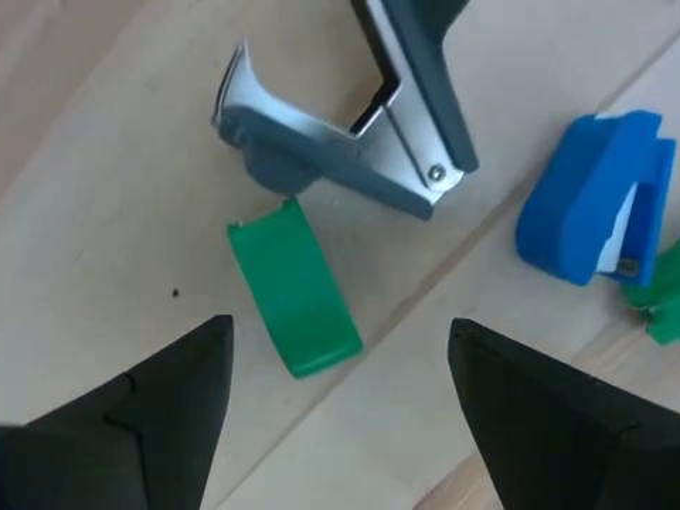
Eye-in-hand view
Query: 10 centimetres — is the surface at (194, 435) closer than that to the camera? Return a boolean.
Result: True
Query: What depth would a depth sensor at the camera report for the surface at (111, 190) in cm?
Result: 10.4 centimetres
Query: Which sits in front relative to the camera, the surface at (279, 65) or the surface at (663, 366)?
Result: The surface at (279, 65)
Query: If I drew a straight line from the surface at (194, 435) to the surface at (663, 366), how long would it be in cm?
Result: 12.9 centimetres
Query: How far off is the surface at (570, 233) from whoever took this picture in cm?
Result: 10.4 centimetres
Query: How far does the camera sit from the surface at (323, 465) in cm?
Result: 12.8 centimetres
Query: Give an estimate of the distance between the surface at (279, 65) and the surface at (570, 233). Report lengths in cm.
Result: 7.4 centimetres
